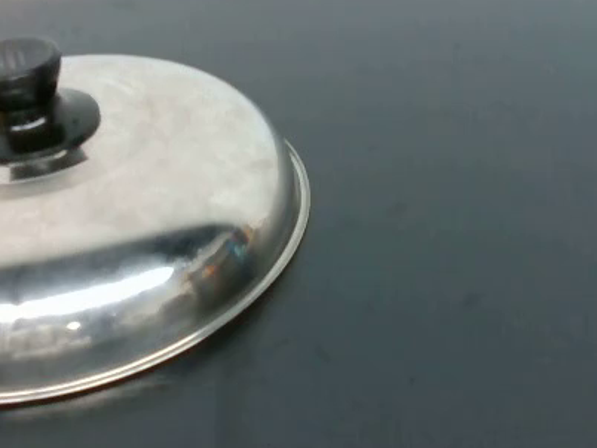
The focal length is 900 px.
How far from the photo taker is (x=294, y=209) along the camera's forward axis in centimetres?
37.6

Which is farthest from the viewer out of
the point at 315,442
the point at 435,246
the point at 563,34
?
the point at 563,34

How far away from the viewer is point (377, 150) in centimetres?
41.8

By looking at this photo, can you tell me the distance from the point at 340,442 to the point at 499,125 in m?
0.20

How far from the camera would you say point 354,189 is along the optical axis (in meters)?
0.39

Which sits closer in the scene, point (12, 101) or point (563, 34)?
point (12, 101)

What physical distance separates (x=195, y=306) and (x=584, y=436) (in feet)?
0.46

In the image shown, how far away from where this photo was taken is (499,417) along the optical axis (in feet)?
0.94

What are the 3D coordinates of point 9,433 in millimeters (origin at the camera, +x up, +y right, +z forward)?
(-70, -95, 302)

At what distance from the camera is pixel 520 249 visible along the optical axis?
0.35m

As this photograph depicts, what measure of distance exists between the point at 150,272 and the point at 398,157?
0.14m

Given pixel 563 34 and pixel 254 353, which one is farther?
pixel 563 34

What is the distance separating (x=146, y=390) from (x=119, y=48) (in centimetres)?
26.8

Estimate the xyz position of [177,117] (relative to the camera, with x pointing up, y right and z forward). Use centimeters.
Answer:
(4.4, -5.0, 38.2)

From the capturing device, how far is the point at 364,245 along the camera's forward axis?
0.36m

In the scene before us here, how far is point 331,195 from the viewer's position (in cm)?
39.2

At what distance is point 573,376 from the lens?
29.8cm

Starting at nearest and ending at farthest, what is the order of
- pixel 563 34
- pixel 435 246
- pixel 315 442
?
pixel 315 442 < pixel 435 246 < pixel 563 34

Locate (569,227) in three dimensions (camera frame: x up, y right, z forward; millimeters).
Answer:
(-1, 109, 360)

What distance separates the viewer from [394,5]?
53.7 cm

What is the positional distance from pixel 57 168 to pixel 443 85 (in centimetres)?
20.4

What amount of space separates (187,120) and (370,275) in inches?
4.04

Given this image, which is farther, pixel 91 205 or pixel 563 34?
pixel 563 34
